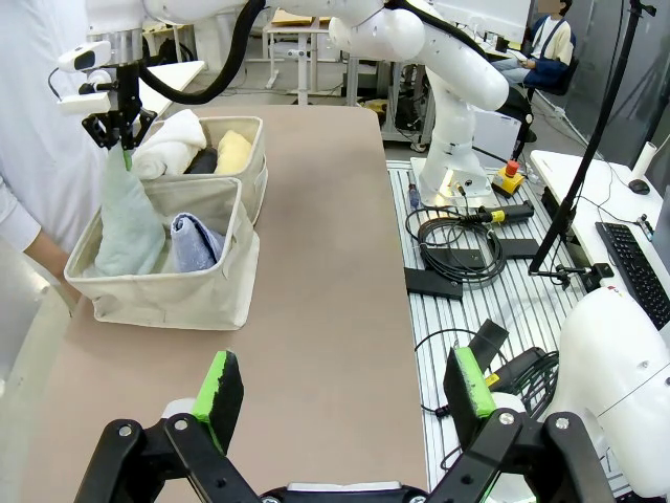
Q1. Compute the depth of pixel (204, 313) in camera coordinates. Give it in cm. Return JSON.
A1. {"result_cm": 54.3}

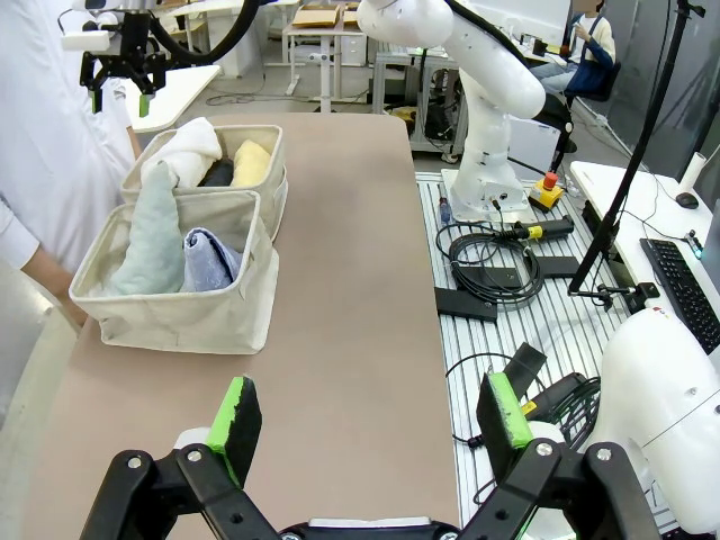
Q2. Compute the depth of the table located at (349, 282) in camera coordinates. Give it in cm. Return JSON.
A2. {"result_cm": 67.6}

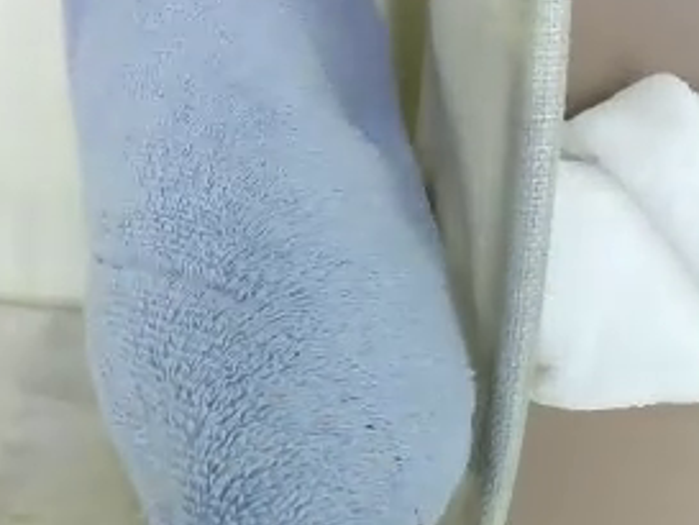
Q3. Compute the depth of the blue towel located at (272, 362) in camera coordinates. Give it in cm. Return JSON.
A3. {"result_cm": 13.4}

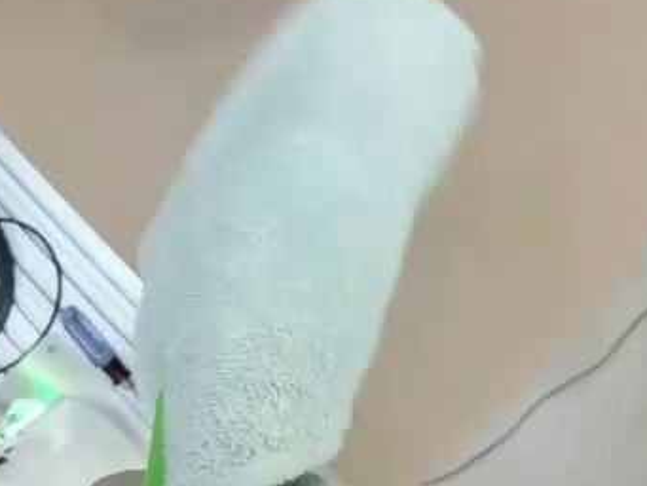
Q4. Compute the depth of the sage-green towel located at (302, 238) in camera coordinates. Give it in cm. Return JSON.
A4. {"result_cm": 13.5}

